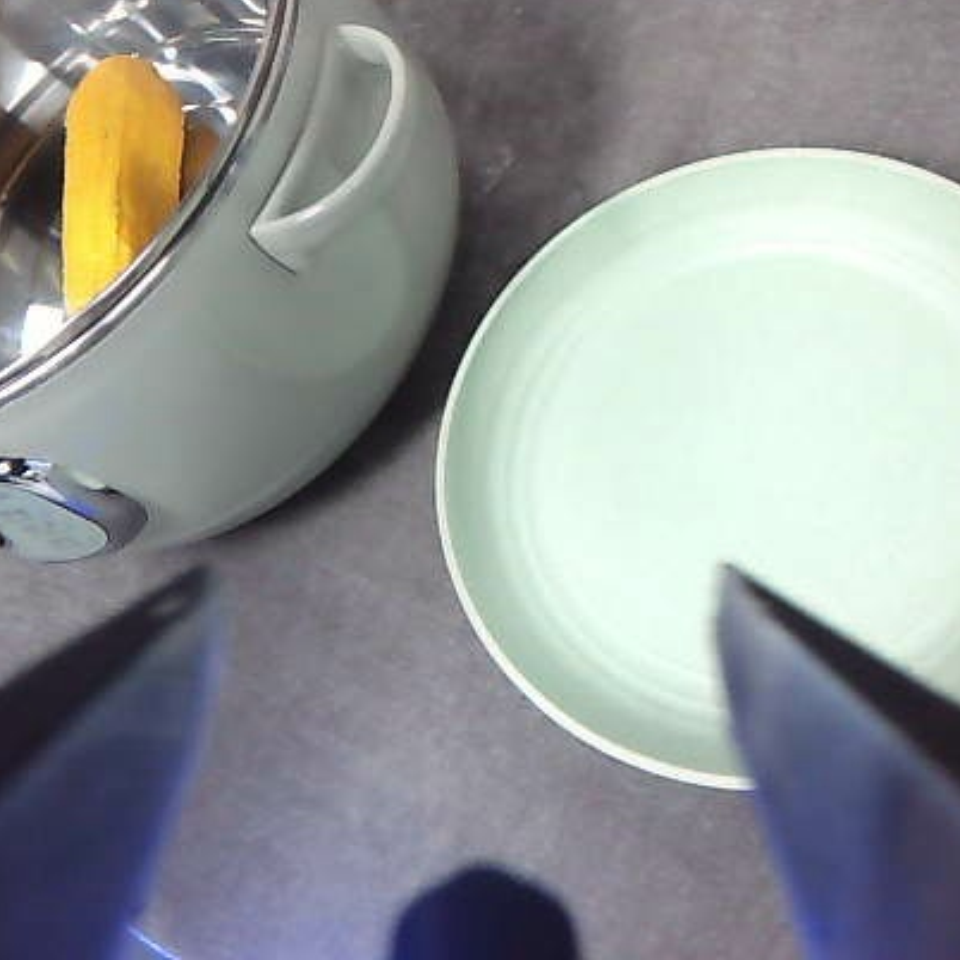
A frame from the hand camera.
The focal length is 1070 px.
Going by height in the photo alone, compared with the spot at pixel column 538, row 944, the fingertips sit higher.
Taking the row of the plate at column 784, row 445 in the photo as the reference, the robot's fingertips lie below it.
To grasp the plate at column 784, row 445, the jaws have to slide right.
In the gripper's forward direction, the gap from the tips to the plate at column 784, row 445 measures 19.3 cm.
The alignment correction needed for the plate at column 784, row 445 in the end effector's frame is 10.0 cm right and 6.8 cm down.
